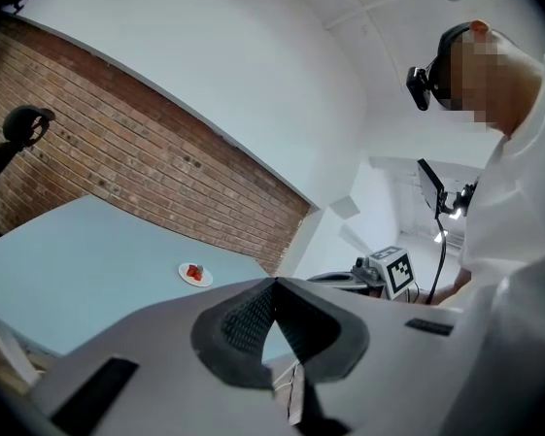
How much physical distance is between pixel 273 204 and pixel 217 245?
1.757ft

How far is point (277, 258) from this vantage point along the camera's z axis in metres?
1.39

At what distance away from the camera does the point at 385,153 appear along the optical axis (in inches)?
44.82

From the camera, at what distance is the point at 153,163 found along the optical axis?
25.59 inches

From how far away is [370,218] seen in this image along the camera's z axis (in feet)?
6.83

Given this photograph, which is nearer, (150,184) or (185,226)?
(150,184)

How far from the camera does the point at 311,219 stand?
138.3 centimetres

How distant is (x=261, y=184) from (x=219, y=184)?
1.045 ft

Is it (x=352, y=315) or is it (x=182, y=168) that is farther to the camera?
(x=182, y=168)

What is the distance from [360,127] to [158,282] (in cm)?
216.1

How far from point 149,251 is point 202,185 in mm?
487

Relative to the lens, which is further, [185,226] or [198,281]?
[185,226]

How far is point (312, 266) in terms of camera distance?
1.42m

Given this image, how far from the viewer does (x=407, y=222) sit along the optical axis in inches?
130.74

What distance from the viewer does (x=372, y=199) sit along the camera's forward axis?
6.416 ft

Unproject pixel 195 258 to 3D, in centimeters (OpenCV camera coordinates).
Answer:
(-39.9, 21.7, 70.9)

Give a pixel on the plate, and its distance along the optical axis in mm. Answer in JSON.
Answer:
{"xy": [205, 280], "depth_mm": 574}

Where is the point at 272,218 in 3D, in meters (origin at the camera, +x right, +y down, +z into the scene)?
(0.000, 0.008, 1.224)
